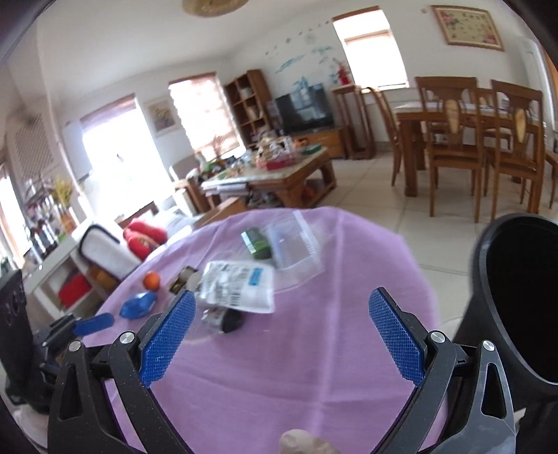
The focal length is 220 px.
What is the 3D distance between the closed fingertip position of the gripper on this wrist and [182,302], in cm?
6.0

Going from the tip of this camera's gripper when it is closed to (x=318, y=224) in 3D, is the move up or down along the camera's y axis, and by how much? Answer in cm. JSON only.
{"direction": "up", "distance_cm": 5.1}

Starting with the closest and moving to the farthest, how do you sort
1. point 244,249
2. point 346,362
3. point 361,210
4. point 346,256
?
1. point 346,362
2. point 346,256
3. point 244,249
4. point 361,210

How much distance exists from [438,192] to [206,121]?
3.962 meters

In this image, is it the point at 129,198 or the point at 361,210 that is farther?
the point at 129,198

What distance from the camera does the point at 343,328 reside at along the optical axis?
0.186m

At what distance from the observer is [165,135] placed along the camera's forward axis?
3.109 meters

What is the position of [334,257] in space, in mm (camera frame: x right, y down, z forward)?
(71, 32, 273)

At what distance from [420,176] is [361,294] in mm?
2341

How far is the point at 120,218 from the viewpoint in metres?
2.463

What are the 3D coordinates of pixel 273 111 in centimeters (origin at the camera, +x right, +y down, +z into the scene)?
(-12.9, -228.8, 364.3)

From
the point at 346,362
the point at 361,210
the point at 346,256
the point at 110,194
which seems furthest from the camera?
the point at 110,194

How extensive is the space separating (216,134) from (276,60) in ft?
6.239

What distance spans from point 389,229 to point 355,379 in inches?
59.35

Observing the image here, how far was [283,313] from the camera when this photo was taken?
228 mm

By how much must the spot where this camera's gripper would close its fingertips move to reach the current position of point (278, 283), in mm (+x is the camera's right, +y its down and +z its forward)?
(-4, 27, 140)

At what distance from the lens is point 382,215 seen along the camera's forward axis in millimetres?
1612

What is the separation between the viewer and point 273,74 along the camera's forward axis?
335.6 cm

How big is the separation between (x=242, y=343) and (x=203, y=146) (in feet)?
13.526

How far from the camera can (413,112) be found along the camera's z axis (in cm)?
121.7

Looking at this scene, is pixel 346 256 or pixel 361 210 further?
pixel 361 210

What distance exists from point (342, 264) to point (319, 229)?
93 mm

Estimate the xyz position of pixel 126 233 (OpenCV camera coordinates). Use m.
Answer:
(-0.993, 0.003, 1.147)

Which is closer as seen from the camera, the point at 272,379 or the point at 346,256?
the point at 272,379

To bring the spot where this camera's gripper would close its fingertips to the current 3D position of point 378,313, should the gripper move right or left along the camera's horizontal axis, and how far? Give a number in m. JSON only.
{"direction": "right", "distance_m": 0.048}

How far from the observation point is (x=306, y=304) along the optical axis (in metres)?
0.227

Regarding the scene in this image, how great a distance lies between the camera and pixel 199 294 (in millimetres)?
287
